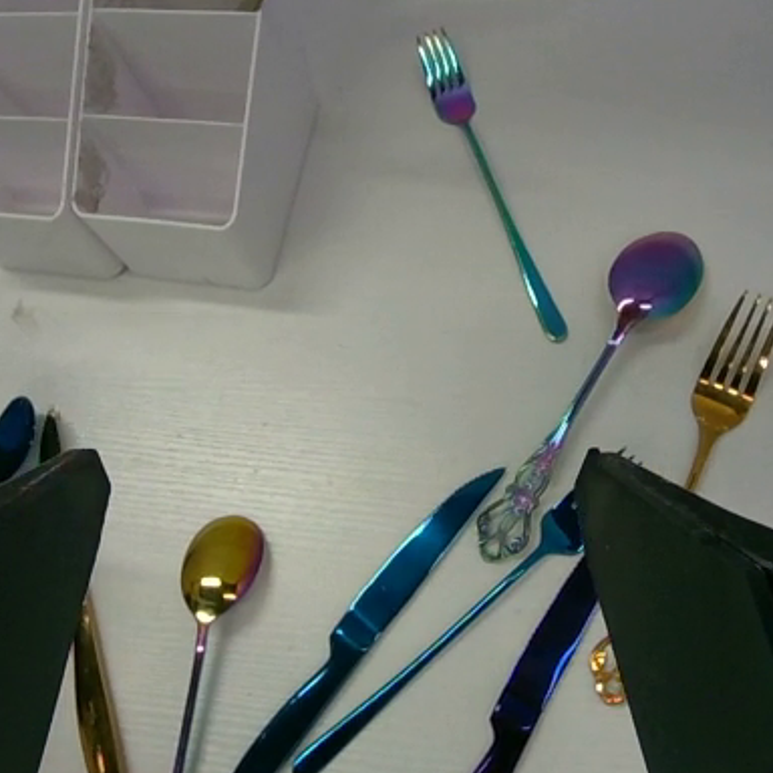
**Question:** If you push the blue fork at (443, 69) sideways from its left side, as seen from the camera, does it move away from the gripper or toward the gripper?
**Answer:** away from the gripper

**Question:** Along the image's horizontal, which way should someone push the blue fork at (443, 69) to move it toward the gold fork at (737, 361), right or left?
**Answer:** right

**Question:** Treated as a south-up map, would the blue fork at (443, 69) lie to the north of the gold fork at (737, 361)?
**Answer:** no

